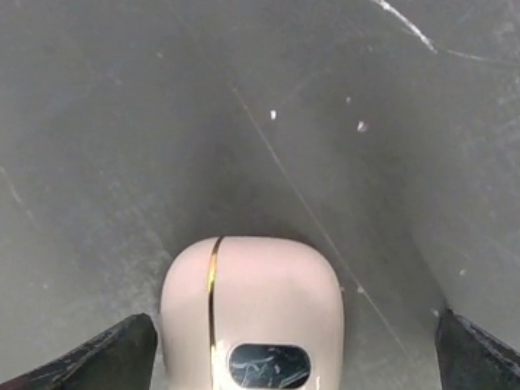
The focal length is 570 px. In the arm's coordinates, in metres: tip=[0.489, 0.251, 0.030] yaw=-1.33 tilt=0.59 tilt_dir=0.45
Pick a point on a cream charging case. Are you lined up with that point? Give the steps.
Cream charging case: at (254, 325)
Spot straight below the gripper: (295, 326)
Offset right in the picture ~ -0.007 m
Offset up in the picture ~ 0.008 m
Picture right, in the arm's axes = (cos(yaw), sin(yaw)) = (cos(-1.33), sin(-1.33)) = (0.238, -0.971)
Picture up, in the arm's axes = (-sin(yaw), cos(yaw)) = (0.971, 0.238)
Move = offset right * picture right + offset up * picture up = -0.007 * (0.238, -0.971) + 0.008 * (0.971, 0.238) = (0.006, 0.009) m
Goal = tip + move = (0.489, 0.251) + (0.006, 0.009) = (0.495, 0.260) m
Length of the move = sqrt(0.006**2 + 0.009**2) = 0.011 m
Lined up (within 0.02 m)? 0.011 < 0.02, so yes
